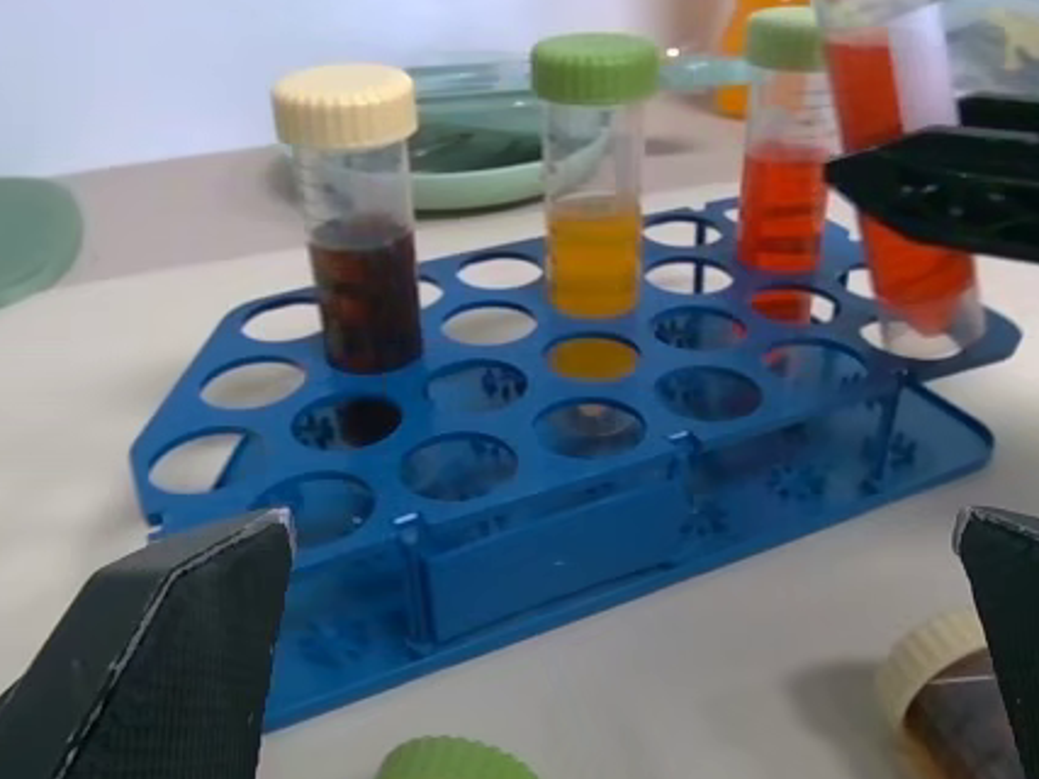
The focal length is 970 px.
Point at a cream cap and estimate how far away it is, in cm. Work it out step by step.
Pixel: (329, 108)
Opposite edges: (276, 114), (414, 100)
Span in pixels = sqrt((414 - 276)**2 + (114 - 100)**2) = 139 px
Real span ~ 3.2 cm
Distance = focal length * real span / span in pixels = 970 * 3.2 / 139 = 22.3 cm
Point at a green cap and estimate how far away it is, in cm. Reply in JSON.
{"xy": [427, 765], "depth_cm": 16.9}
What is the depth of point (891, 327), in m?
0.266
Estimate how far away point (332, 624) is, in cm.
23.4
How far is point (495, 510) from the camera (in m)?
0.215
